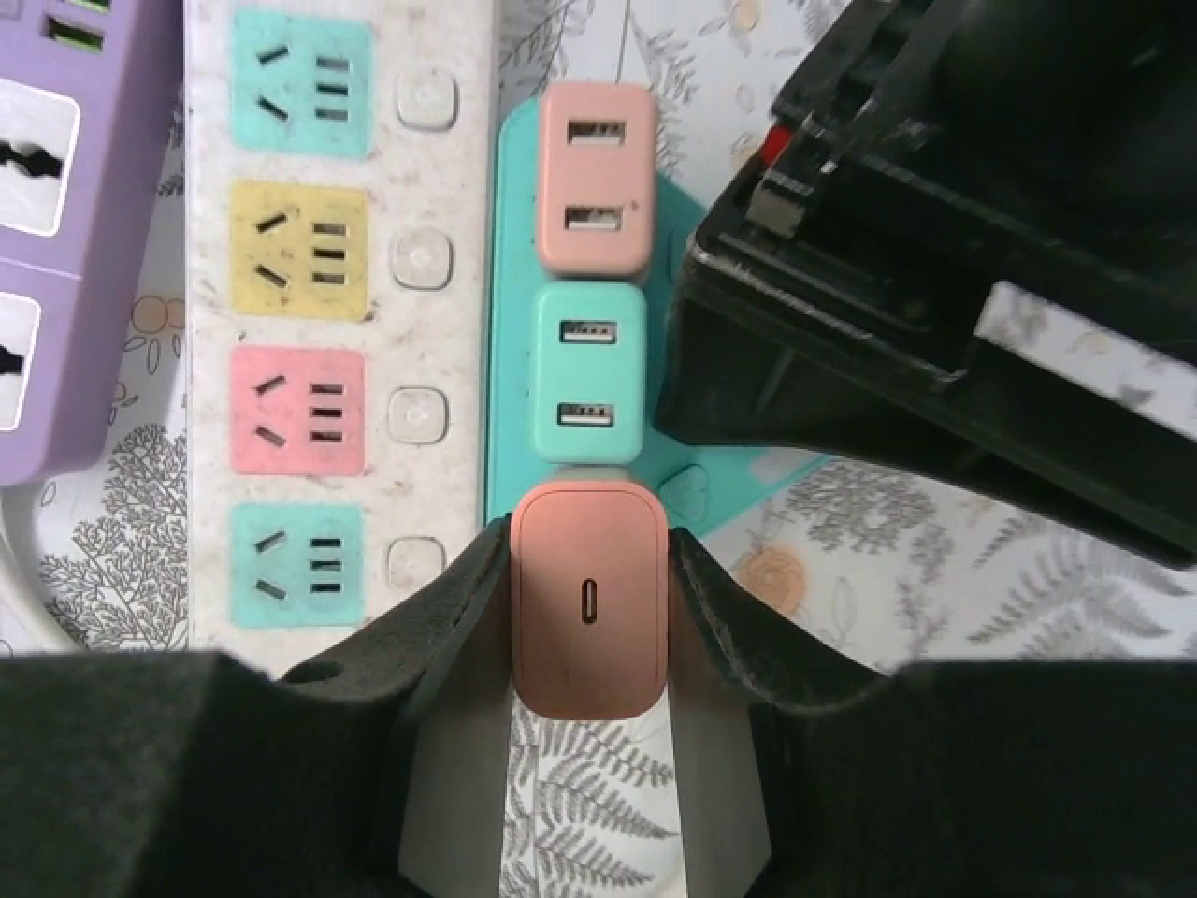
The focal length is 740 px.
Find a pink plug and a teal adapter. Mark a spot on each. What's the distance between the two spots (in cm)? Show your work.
Pink plug: at (588, 637), depth ≈ 12.7 cm
Teal adapter: at (591, 376), depth ≈ 16.1 cm
Offset across the image ≈ 4.8 cm
Depth offset = 16.1 - 12.7 = 3.4 cm
Straight-line distance = √(offset across the image² + depth offset²) = √(4.8² + 3.4²) = 5.9 cm
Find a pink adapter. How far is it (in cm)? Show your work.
Location: (595, 176)
Edges: (593, 275), (600, 82)
Size in the image = √((600 - 593)² + (275 - 82)²) = 193 px
Physical size ≈ 4.0 cm
Depth = focal length × physical size / size in the image = 740 × 4.0 / 193 = 15.3 cm
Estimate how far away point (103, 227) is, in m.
0.185
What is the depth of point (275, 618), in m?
0.199
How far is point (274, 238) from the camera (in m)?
0.189
